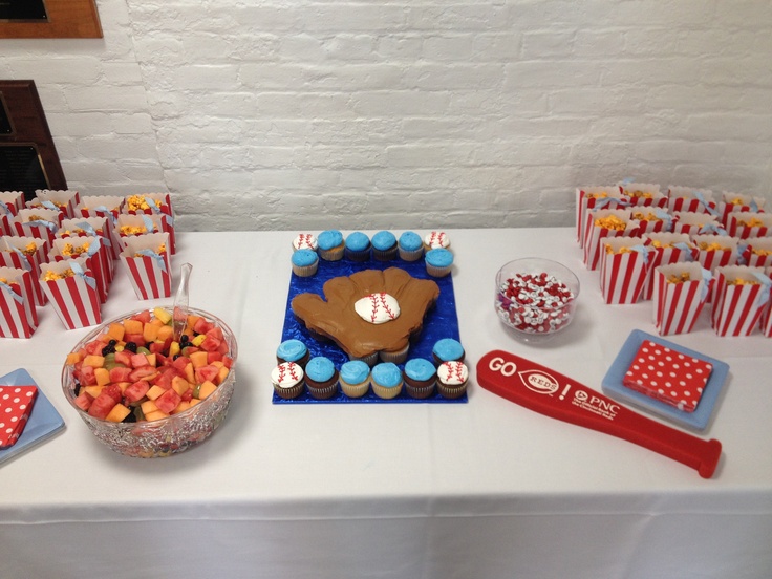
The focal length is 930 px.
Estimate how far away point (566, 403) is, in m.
1.495
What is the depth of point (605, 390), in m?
1.540
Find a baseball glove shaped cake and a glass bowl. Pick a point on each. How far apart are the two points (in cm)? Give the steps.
Baseball glove shaped cake: pixel (368, 311), depth: about 163.6 cm
Glass bowl: pixel (167, 427), depth: about 139.3 cm
Gap in the image plane: about 34.2 cm
Depth gap = 163.6 - 139.3 = 24.3 cm
Straight-line distance = sqrt(gap in the image plane^2 + depth gap^2) = sqrt(34.2^2 + 24.3^2) = 42.0 cm
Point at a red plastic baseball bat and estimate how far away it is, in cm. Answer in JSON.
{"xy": [588, 409], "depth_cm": 148.5}
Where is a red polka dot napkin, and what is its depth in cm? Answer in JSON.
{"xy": [668, 376], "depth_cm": 154.0}
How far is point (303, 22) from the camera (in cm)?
175.9
